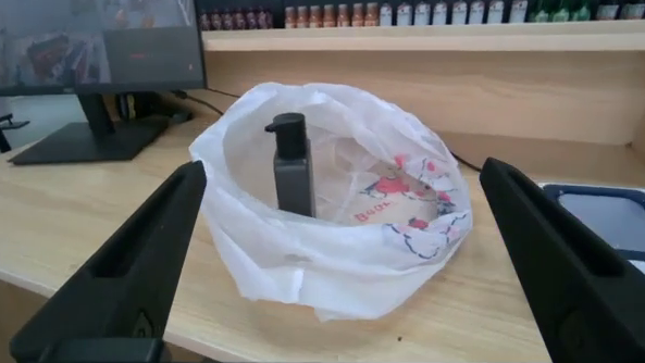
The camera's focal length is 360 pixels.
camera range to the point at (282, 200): 0.356 metres
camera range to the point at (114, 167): 0.591 metres
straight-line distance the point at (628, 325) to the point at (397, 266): 0.263 metres
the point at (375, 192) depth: 0.473 metres
